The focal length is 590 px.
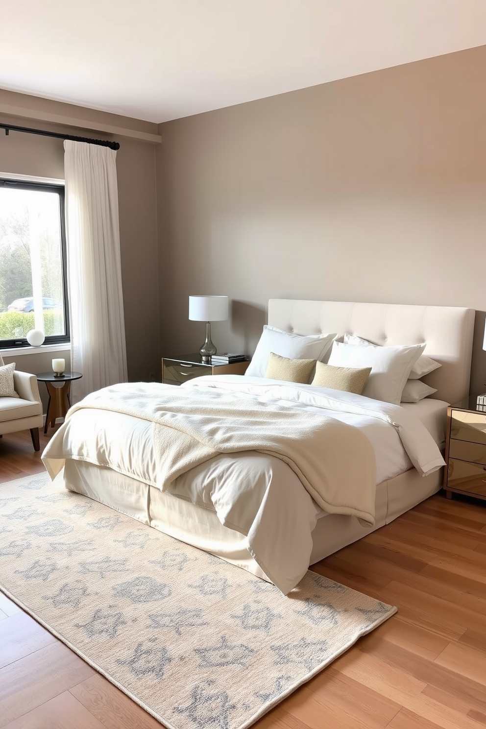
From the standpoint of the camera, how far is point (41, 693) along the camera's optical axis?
195 cm

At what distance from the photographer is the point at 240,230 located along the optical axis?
17.4 feet

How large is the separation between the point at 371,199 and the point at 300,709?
11.4 ft

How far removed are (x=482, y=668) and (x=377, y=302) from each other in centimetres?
278

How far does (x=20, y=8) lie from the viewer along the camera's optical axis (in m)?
3.25

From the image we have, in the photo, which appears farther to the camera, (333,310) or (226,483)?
(333,310)

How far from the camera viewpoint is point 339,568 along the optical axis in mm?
2744

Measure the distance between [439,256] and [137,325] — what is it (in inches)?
125

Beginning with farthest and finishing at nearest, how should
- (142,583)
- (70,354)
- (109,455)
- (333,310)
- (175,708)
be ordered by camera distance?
1. (70,354)
2. (333,310)
3. (109,455)
4. (142,583)
5. (175,708)

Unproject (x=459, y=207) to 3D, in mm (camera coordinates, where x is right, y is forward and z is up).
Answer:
(1425, 3889, 1031)

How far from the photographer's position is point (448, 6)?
10.3ft

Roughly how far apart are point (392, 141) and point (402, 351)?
155 centimetres

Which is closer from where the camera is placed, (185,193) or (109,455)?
(109,455)

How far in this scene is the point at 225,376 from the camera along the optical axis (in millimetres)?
4352

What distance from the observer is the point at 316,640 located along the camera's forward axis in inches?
86.2

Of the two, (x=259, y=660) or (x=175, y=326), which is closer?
(x=259, y=660)

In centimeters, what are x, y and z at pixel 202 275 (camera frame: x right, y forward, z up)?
(-39, 572, 87)

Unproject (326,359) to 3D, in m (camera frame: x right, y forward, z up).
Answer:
(0.61, 4.34, 0.04)

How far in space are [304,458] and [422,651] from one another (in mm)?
870

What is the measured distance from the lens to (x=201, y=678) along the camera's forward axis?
1984 millimetres

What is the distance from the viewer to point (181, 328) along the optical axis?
5969 millimetres

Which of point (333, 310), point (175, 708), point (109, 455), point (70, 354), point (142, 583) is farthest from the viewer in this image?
point (70, 354)

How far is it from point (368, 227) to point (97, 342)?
2.68 m
